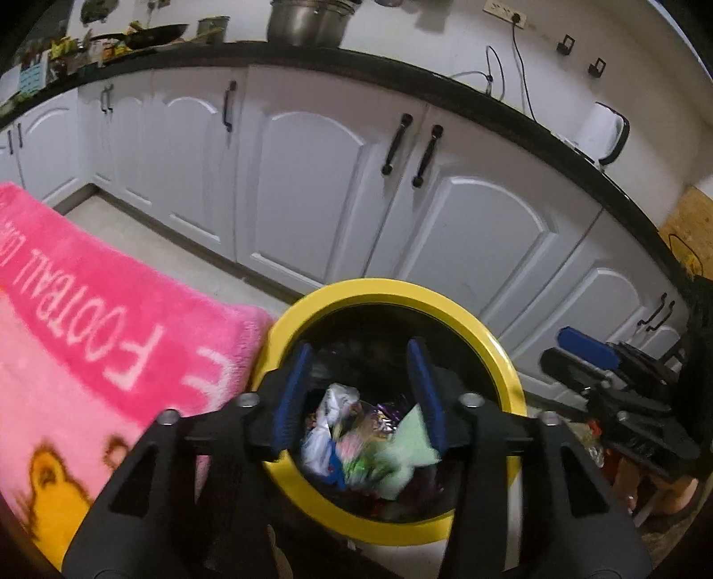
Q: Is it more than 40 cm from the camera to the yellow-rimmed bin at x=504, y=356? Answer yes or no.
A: No.
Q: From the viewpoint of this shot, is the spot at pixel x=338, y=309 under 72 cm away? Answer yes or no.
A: Yes.
